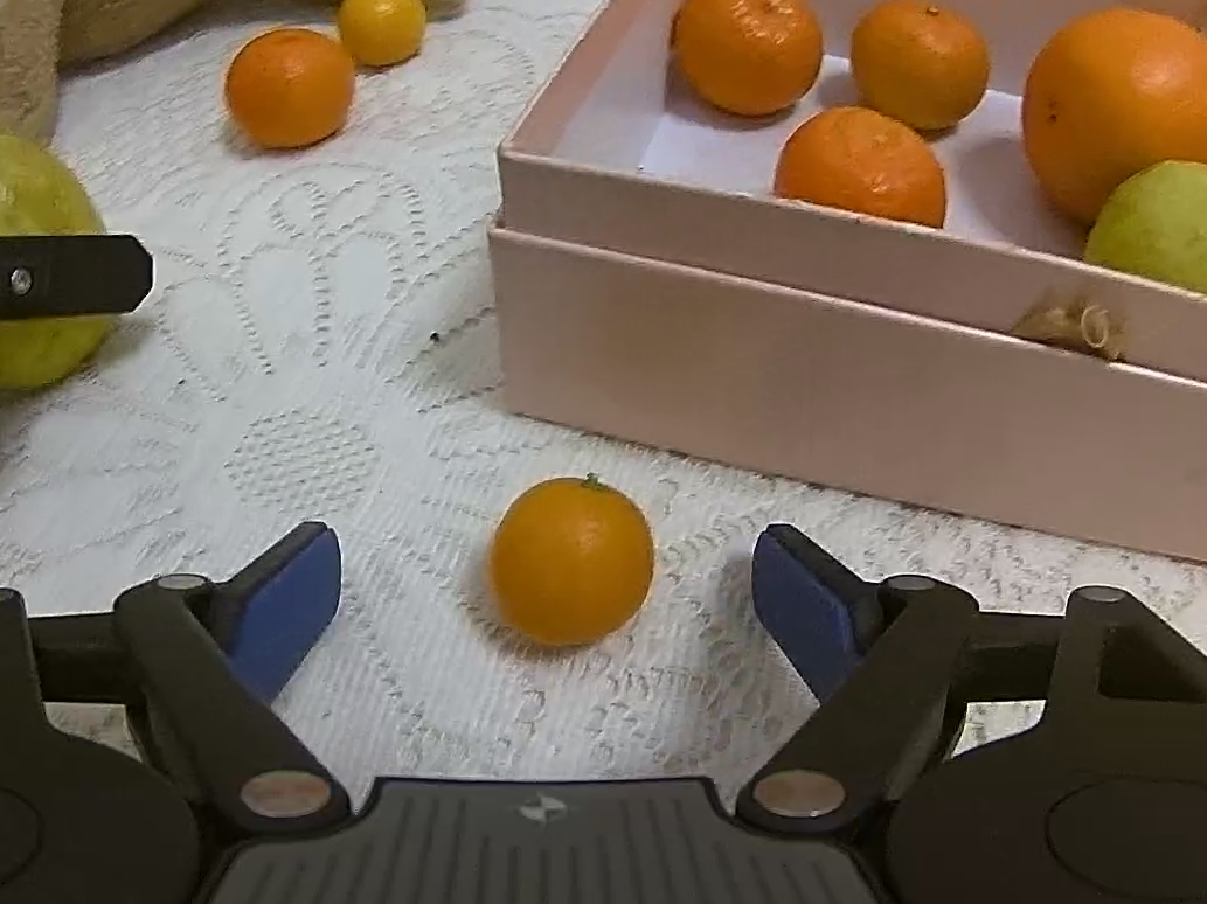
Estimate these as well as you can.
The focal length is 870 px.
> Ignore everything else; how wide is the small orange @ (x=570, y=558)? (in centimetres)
2.9 centimetres
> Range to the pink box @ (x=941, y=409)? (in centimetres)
Close to 14.7 centimetres.
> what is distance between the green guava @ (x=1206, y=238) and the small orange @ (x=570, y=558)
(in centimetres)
Roughly 15.2 centimetres.
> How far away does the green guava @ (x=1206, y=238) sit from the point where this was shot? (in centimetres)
It's 14.9 centimetres away.
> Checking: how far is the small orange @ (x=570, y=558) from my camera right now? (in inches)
5.4 inches from the camera.
